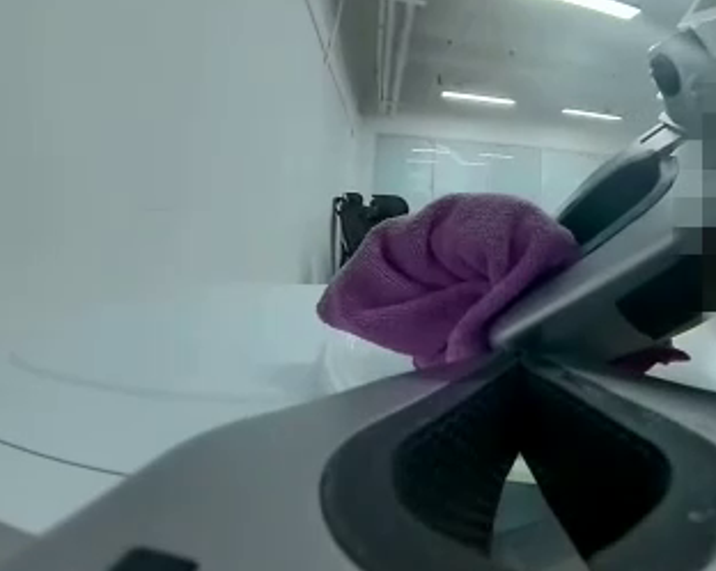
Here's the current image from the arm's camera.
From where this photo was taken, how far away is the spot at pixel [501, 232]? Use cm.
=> 11
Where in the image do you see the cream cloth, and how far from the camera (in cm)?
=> not in frame
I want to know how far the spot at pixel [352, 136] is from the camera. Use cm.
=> 456
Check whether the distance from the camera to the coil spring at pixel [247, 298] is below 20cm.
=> not in view
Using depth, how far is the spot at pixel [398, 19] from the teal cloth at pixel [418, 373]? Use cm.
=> not found
